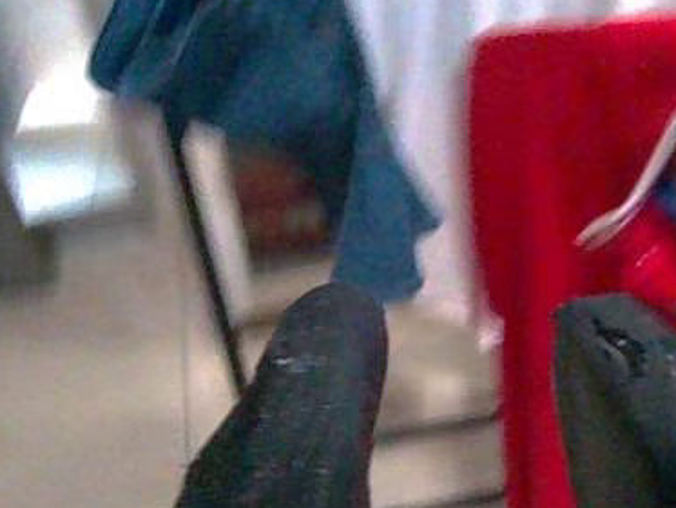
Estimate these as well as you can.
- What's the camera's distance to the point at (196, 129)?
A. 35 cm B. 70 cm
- B
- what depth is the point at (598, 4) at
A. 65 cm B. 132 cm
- A
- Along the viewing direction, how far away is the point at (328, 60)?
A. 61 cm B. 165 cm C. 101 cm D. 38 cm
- A
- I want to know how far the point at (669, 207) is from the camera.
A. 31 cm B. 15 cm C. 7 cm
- A
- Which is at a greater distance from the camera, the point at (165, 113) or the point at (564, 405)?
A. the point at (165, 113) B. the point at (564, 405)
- A
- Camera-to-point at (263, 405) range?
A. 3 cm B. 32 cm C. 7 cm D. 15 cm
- C
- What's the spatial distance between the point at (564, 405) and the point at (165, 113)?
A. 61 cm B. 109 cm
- A
